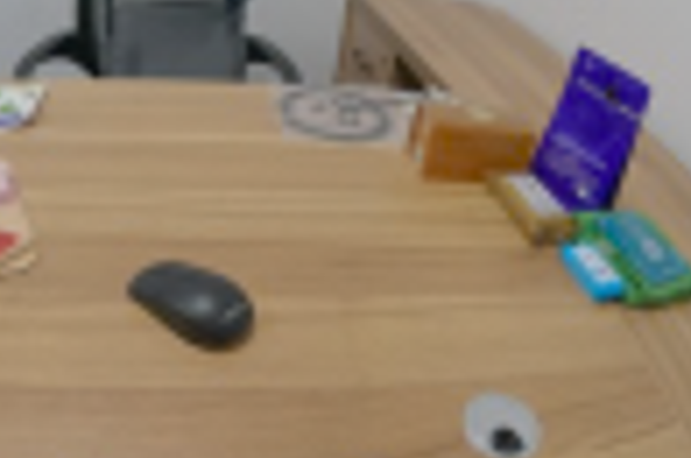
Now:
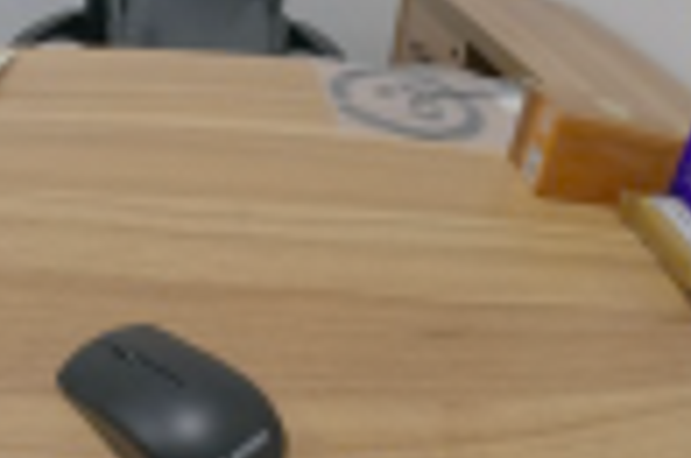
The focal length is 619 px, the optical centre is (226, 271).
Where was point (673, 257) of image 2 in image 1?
[519, 215]
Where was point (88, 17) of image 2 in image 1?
[79, 39]
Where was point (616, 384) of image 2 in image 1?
[460, 291]
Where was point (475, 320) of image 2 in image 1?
[366, 255]
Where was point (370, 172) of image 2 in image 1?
[304, 168]
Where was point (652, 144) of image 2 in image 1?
[514, 137]
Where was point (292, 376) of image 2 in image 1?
[256, 285]
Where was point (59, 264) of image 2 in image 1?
[115, 231]
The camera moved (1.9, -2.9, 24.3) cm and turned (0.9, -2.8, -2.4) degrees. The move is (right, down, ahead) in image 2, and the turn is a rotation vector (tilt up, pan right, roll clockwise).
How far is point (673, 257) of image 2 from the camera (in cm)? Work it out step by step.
In image 1: (519, 215)
Lens distortion: too large to triangulate
Depth by eye ~ 38.6 cm
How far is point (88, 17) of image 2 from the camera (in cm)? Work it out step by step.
In image 1: (79, 39)
Lens distortion: too large to triangulate
Depth by eye ~ 122.9 cm
